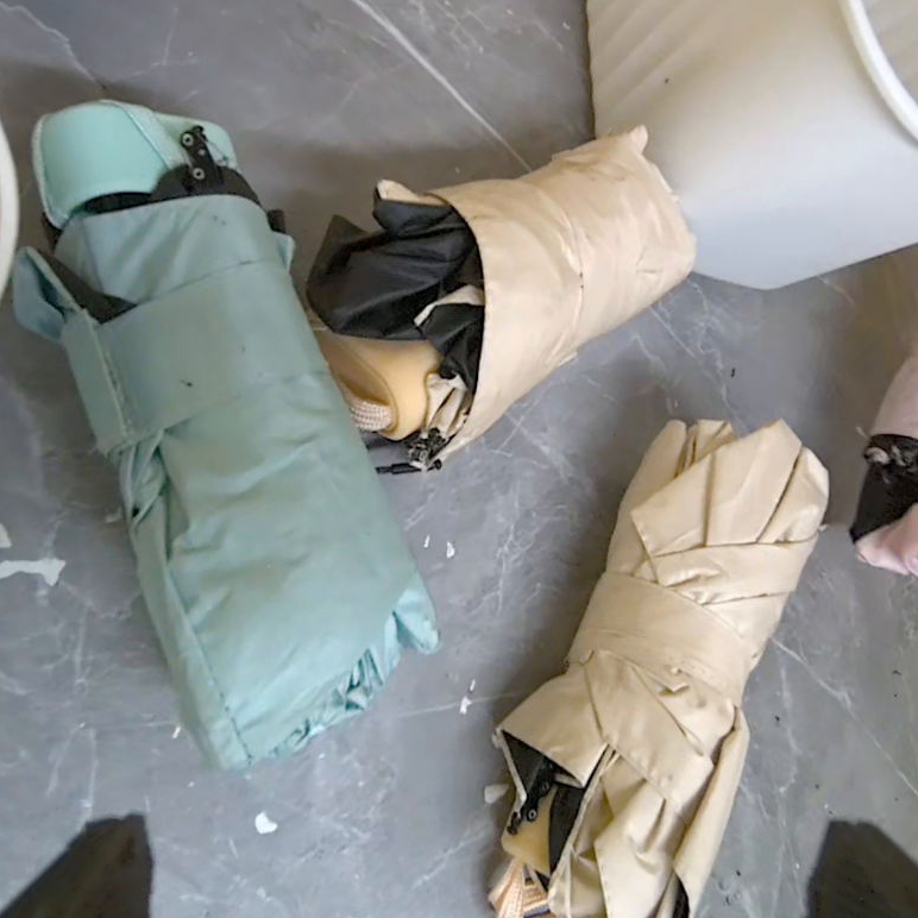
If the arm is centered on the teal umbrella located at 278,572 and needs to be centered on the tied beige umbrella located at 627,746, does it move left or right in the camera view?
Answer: right
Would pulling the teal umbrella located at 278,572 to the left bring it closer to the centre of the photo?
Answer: no
